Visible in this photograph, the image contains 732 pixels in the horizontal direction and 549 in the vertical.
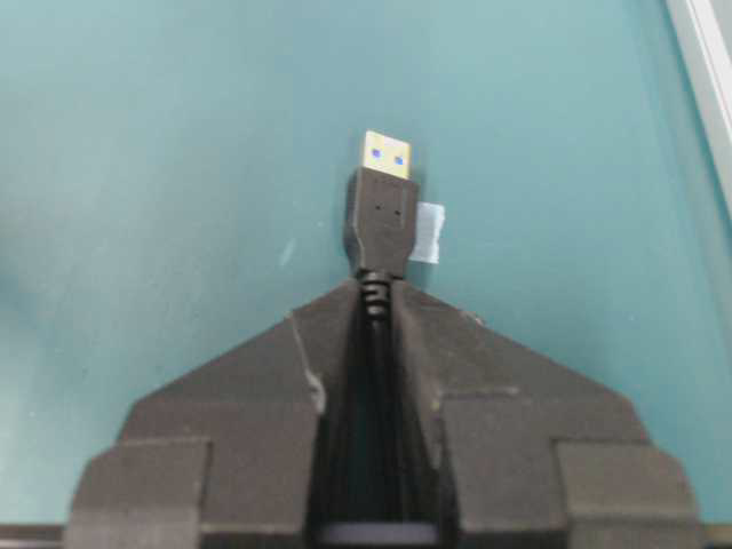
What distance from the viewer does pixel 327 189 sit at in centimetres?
15.6

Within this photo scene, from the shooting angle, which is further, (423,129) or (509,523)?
(423,129)

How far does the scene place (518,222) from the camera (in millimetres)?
157

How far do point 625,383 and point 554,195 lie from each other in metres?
0.043

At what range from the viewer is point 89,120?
0.520 feet

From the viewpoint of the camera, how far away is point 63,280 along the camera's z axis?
0.464 ft

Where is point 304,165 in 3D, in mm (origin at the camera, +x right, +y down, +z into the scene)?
(-12, -25, 158)

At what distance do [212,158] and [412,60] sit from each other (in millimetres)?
53

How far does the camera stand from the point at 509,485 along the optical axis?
0.069m

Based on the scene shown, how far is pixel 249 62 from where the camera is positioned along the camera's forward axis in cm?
16.9

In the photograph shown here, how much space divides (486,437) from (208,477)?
0.027 metres

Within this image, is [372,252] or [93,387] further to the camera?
[372,252]

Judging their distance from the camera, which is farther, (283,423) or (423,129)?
(423,129)

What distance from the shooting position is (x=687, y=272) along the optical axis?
154mm

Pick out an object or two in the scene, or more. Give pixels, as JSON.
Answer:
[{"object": "wire", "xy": [381, 222]}]

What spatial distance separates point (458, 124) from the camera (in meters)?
0.167

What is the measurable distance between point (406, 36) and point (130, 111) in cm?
6.6

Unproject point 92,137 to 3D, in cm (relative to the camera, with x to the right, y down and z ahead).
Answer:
(-5.7, -3.1, 15.6)
